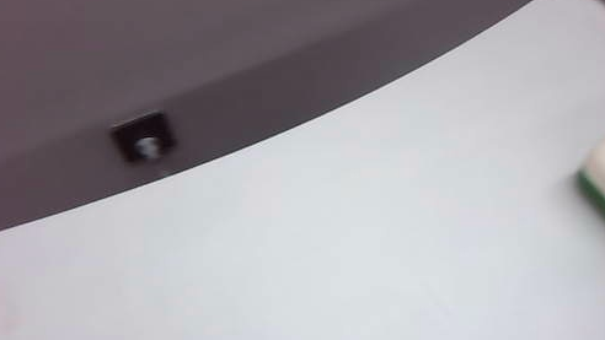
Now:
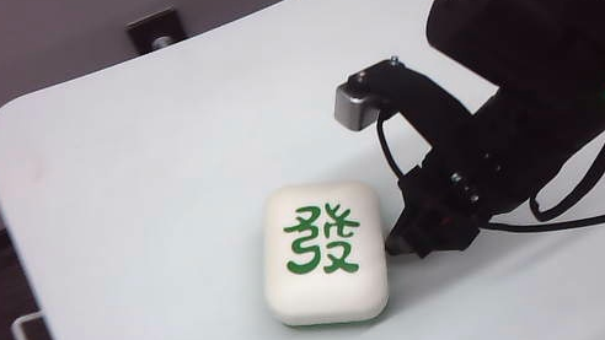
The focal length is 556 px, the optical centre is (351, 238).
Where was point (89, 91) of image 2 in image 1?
[69, 230]
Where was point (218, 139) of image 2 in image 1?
[205, 284]
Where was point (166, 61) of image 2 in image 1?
[153, 198]
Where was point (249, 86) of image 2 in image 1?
[239, 226]
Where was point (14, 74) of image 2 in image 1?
out of view
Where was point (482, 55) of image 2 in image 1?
moved
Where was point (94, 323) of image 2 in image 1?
out of view
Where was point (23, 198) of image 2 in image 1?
out of view
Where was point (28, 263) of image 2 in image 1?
out of view
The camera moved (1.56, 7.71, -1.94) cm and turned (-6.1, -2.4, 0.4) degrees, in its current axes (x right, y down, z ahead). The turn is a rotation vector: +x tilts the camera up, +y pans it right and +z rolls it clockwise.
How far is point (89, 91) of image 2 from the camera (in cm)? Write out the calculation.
Match in image 1: (69, 230)
Lens distortion: small
With the camera's turn undone = (69, 230) rotated by (6.1, 2.4, -0.4) degrees = (96, 173)
Shift in y = 173 - 91 = 82 px
Pixels from centre = 173 - 238 = -65 px
Depth = (focal length * move down - pixels from centre * move ahead) / shift = (556 * 7.71 - (-65) * (-1.94)) / 82 = (4286.76 - 126.1) / 82 = 4160.66 / 82 = 50.7 cm
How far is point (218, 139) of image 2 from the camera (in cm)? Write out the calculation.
Match in image 1: (205, 284)
Lens distortion: small
With the camera's turn undone = (205, 284) rotated by (6.1, 2.4, -0.4) degrees = (230, 225)
Shift in y = 225 - 139 = 86 px
Pixels from centre = 225 - 238 = -13 px
Depth = (focal length * move down - pixels from centre * move ahead) / shift = (556 * 7.71 - (-13) * (-1.94)) / 86 = (4286.76 - 25.22) / 86 = 4261.54 / 86 = 49.6 cm
